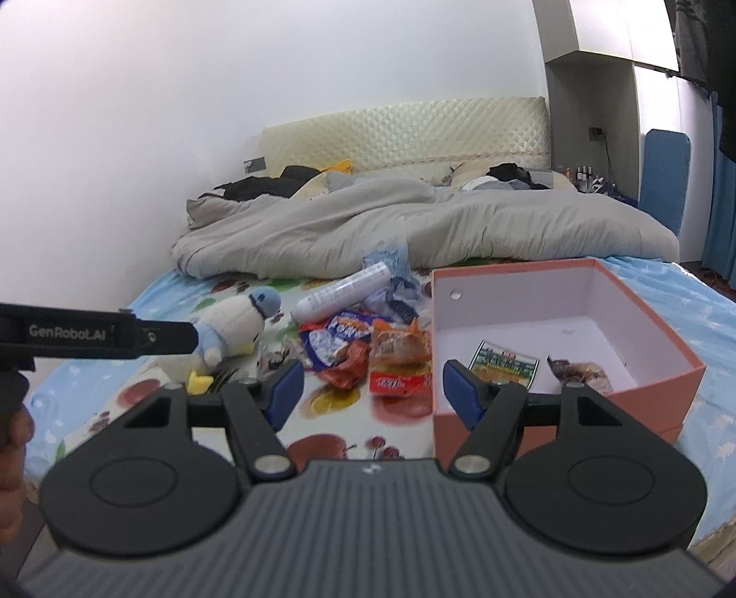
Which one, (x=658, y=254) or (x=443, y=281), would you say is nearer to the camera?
(x=443, y=281)

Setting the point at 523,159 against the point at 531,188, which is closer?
the point at 531,188

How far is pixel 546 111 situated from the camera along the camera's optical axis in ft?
5.610

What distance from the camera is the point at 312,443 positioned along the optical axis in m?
0.403

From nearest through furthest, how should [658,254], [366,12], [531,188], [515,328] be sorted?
[515,328] → [658,254] → [531,188] → [366,12]

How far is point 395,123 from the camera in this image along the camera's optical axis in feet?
6.176

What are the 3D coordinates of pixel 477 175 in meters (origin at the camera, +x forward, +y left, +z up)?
(1.683, -0.550, 0.577)

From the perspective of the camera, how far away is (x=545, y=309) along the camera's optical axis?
56.4 centimetres

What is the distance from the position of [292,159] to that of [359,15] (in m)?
1.073

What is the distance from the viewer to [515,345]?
530 millimetres

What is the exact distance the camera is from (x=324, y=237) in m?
0.909

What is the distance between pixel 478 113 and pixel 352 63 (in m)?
0.845

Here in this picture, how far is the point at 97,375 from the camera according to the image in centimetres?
57.5

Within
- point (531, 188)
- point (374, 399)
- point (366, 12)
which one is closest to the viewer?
point (374, 399)

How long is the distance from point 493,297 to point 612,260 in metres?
0.442

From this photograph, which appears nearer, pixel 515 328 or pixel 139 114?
pixel 515 328

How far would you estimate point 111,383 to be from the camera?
54.9 centimetres

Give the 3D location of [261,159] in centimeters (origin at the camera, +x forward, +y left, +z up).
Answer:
(213.3, 75.4, 84.7)

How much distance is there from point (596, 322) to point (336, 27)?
7.208ft

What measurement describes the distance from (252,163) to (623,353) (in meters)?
2.338

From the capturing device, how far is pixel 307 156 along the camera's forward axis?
2.011 meters

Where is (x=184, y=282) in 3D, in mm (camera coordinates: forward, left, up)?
(1040, 641, 8)

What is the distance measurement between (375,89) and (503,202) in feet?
4.688
